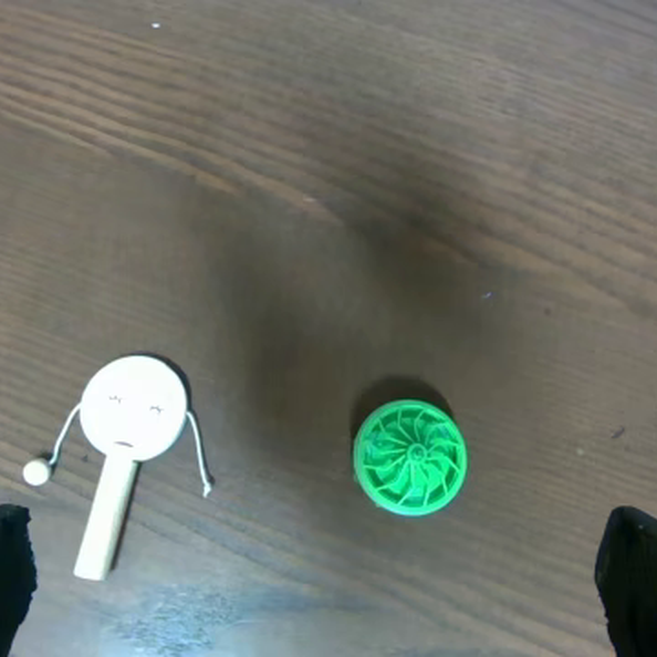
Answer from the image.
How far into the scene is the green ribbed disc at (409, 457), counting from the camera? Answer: 26.5 centimeters
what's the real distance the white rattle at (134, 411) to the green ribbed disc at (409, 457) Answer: 13.1 centimeters
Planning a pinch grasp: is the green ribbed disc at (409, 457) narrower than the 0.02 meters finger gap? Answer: no
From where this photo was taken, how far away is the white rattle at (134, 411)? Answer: 28.3 centimeters
